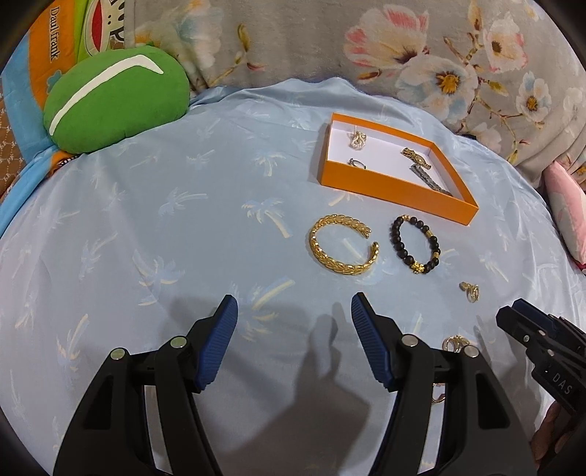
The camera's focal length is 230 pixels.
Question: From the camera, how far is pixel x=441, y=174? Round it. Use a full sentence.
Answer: The distance from the camera to pixel x=441, y=174 is 0.31 m.

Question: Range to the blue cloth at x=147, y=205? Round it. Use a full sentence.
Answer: Relative to the camera, the blue cloth at x=147, y=205 sits at a depth of 0.19 m.

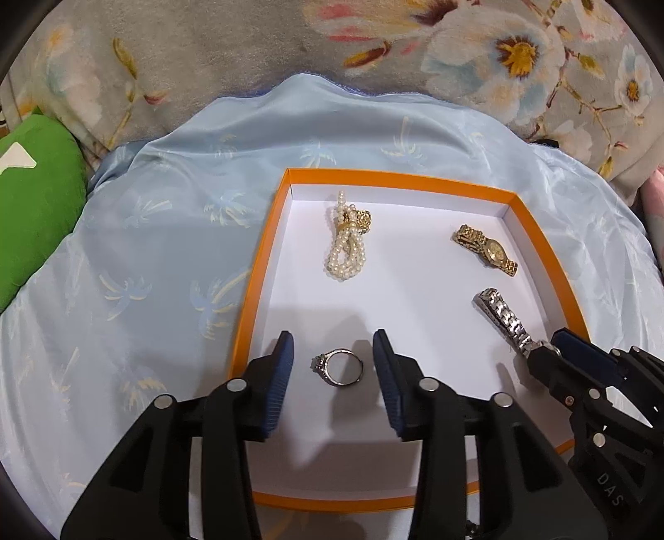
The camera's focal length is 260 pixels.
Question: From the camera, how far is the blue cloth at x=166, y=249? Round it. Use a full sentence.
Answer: The distance from the camera to the blue cloth at x=166, y=249 is 0.17 m.

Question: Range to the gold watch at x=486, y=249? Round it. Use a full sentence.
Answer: Relative to the camera, the gold watch at x=486, y=249 sits at a depth of 0.17 m.

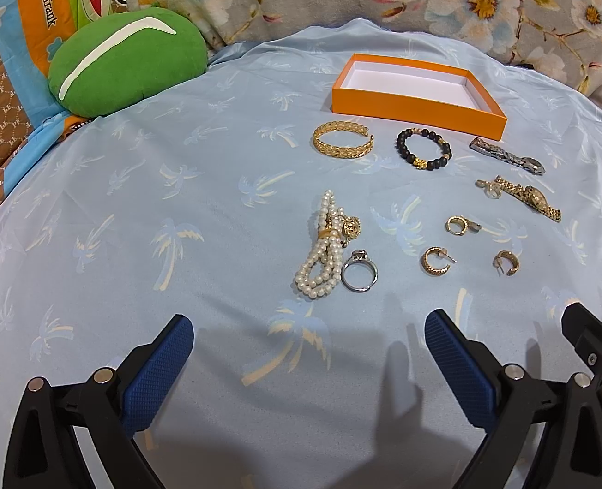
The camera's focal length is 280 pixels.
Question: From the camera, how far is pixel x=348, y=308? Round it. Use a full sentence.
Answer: The distance from the camera to pixel x=348, y=308 is 0.14 m.

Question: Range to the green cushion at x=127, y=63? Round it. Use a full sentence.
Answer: Relative to the camera, the green cushion at x=127, y=63 sits at a depth of 0.38 m.

